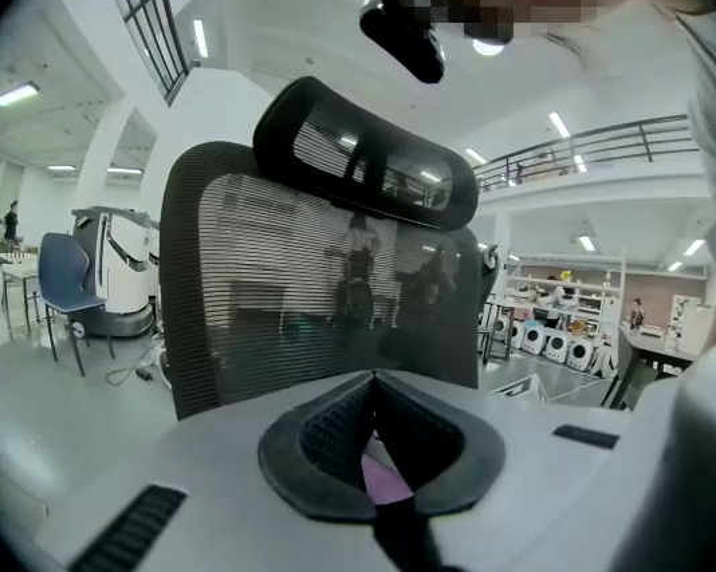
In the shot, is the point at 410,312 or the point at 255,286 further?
the point at 410,312

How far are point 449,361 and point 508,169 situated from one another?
4.584 metres

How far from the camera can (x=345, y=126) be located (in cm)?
22.6

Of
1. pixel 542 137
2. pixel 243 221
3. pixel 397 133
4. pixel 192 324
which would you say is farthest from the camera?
pixel 542 137

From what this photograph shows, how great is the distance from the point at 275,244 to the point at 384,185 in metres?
0.174

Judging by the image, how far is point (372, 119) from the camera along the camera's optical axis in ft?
0.824

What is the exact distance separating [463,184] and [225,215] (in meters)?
0.345

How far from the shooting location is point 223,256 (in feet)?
0.613

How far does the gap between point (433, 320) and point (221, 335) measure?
11.19 inches

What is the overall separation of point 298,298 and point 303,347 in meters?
0.057

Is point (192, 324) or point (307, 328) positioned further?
point (307, 328)

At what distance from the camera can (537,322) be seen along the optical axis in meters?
2.595

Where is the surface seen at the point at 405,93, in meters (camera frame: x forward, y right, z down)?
(3.856, 1.144, -5.011)

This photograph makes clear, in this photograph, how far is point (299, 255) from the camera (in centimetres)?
23.4

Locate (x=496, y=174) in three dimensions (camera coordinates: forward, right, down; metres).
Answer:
(3.463, 3.014, -2.442)

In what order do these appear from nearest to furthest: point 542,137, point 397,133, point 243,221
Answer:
point 243,221
point 397,133
point 542,137

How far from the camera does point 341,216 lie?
263mm

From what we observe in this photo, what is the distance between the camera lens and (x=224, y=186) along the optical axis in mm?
187

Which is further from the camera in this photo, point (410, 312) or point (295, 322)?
point (410, 312)

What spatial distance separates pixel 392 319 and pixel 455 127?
6.575 metres

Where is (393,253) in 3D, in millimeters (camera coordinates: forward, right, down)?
(295, 53, -48)

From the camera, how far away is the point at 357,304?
0.868ft

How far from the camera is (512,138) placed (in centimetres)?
374.7
